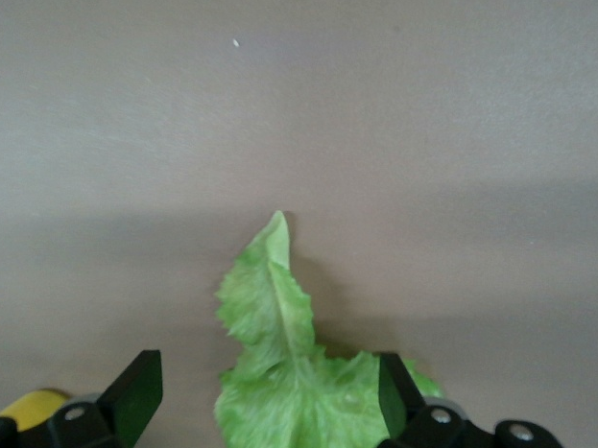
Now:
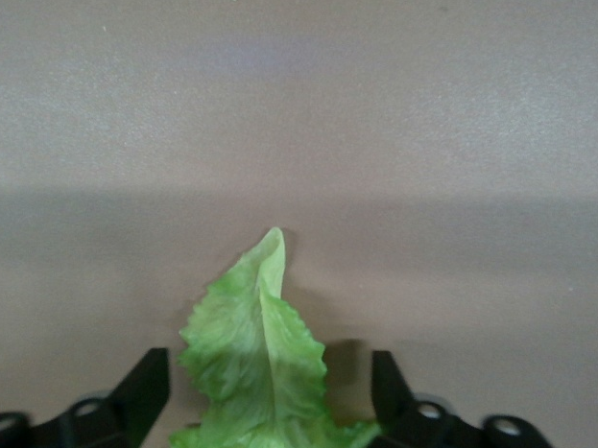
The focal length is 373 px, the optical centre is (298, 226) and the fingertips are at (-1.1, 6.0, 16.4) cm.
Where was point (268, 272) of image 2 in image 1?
[274, 245]
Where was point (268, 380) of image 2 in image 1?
[283, 328]
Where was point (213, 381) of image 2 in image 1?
[244, 330]
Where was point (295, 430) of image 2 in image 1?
[305, 364]
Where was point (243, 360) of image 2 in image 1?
[264, 313]
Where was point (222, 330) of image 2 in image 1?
[246, 291]
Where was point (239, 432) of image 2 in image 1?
[267, 368]
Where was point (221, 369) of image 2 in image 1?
[248, 321]
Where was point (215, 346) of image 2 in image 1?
[243, 303]
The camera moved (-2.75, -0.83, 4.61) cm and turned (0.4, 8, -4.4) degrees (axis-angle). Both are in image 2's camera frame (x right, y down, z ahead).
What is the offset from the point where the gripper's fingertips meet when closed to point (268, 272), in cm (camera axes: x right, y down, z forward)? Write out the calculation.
In image 1: (274, 245)
Lens distortion: small
With the camera's turn undone = (274, 245) rotated by (-0.4, -8, 4.4) degrees = (219, 244)
Parallax in x = 219 − 268 = -49 px
Pixels from centre = 219 − 298 = -79 px
Depth = (focal length × move right − pixels from centre × move ahead) / parallax = (373 × (-2.75) − (-79) × 4.61) / (-49) = (-1025.75 − (-364.19)) / (-49) = -661.56 / (-49) = 13.5 cm
Right of the camera = (x − centre x) × depth / focal length = (268 − 298) × 13.5 / 373 = -1.1 cm
Down from the camera = (y − centre y) × depth / focal length = (272 − 226) × 13.5 / 373 = 1.7 cm
From the fingertips = (right, down, depth) − fingertips = (-1.1, 1.7, 13.5) − (-1.1, 6.0, 16.4) = (0.0, -4.3, -2.9) cm
If I closed now, would that point be between the fingertips? no
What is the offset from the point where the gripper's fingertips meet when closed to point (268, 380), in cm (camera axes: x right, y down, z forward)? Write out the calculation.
In image 1: (283, 328)
Lens distortion: small
With the camera's turn undone = (283, 328) rotated by (-0.4, -8, 4.4) degrees = (222, 329)
Parallax in y = 329 − 380 = -51 px
Pixels from centre = 329 − 226 = 103 px
Depth = (focal length × move down − pixels from centre × move ahead) / parallax = (373 × (-0.83) − 103 × 4.61) / (-51) = (-309.59 − 474.83) / (-51) = -784.42 / (-51) = 15.4 cm
Right of the camera = (x − centre x) × depth / focal length = (268 − 298) × 15.4 / 373 = -1.2 cm
Down from the camera = (y − centre y) × depth / focal length = (380 − 226) × 15.4 / 373 = 6.4 cm
From the fingertips = (right, down, depth) − fingertips = (-1.2, 6.4, 15.4) − (-1.1, 6.0, 16.4) = (-0.1, 0.4, -1.0) cm
If I closed now, would that point be between the fingertips? yes
